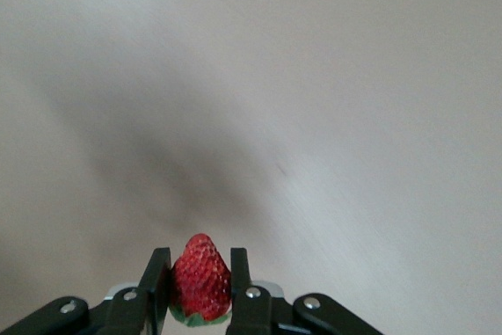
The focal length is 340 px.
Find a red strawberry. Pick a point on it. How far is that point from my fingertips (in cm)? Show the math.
Where the fingertips would meet: at (200, 270), depth ≈ 16.4 cm
Red strawberry: at (200, 272), depth ≈ 14.5 cm
Forward = object depth - fingertip depth = 14.5 - 16.4 = -1.9 cm
Right of the fingertips ≈ 0.1 cm
Down from the fingertips ≈ -0.6 cm
Distance = √(forward² + right² + down²) = √((-1.9)² + 0.1² + (-0.6)²) = 2.0 cm
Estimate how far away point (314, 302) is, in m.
0.110
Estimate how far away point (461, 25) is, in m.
0.228
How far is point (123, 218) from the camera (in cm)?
23.6
